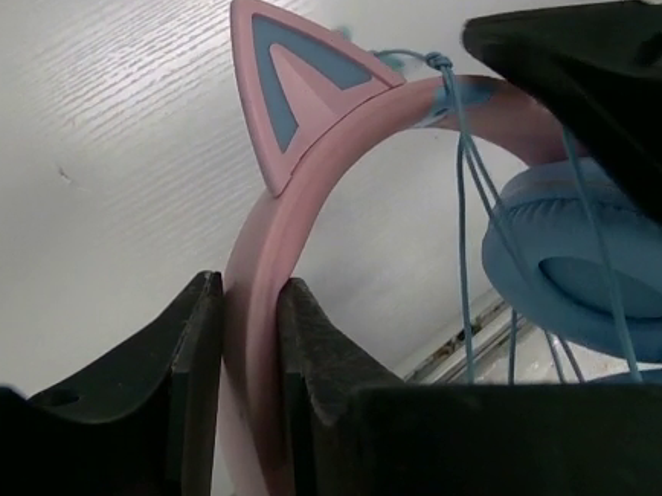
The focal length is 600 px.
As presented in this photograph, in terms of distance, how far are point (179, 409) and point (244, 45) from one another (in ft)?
0.330

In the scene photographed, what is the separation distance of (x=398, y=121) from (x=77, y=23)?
0.728 ft

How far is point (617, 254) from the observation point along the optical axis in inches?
7.36

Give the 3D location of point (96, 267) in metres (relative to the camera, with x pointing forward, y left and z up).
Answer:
(0.299, 0.121, -0.010)

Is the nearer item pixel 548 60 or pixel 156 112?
pixel 548 60

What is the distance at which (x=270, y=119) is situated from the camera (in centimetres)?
14.5

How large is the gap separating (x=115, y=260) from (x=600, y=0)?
0.355 meters

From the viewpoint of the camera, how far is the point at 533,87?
0.161 metres

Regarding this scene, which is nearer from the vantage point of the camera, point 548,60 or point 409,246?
point 548,60

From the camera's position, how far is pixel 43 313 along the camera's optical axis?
28.9 cm

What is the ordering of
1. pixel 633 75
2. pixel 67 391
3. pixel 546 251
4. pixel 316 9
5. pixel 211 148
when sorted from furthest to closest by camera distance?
1. pixel 316 9
2. pixel 211 148
3. pixel 546 251
4. pixel 633 75
5. pixel 67 391

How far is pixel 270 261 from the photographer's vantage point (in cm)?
13.5

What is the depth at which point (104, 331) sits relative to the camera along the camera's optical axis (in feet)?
0.979

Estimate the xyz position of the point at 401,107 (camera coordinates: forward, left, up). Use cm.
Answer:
(16.4, -1.9, 3.8)

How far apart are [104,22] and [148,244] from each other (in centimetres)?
12.3

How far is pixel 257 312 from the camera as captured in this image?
131mm

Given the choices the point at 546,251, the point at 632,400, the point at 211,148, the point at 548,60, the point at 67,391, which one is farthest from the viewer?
the point at 211,148

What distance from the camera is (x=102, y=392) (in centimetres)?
7.5

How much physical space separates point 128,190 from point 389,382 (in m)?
0.257

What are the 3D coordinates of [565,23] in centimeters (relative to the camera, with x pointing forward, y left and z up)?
(14.2, -5.5, 5.3)

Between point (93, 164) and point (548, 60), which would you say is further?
point (93, 164)

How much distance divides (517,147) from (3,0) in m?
0.266

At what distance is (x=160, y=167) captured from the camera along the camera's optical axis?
0.312 metres
